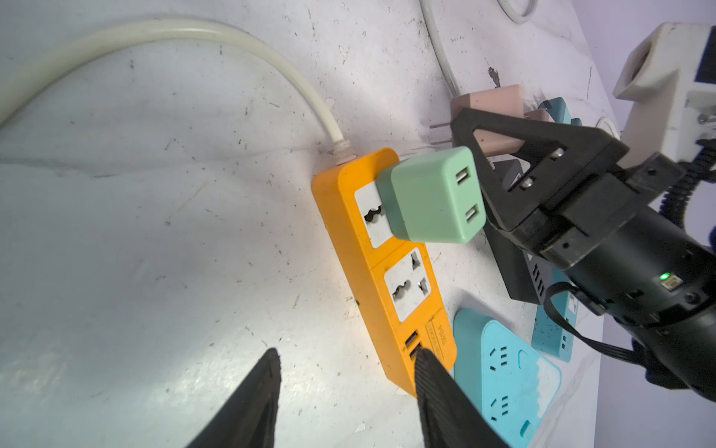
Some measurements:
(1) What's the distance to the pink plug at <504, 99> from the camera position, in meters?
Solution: 0.171 meters
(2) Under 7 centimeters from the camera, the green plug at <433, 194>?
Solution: Nope
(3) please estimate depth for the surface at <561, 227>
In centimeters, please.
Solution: 14.1 centimeters
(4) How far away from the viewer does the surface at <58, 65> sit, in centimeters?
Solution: 9.7 centimeters
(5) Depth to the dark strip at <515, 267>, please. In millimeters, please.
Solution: 273 millimeters
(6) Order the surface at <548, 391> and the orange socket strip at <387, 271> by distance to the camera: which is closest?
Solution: The orange socket strip at <387, 271>
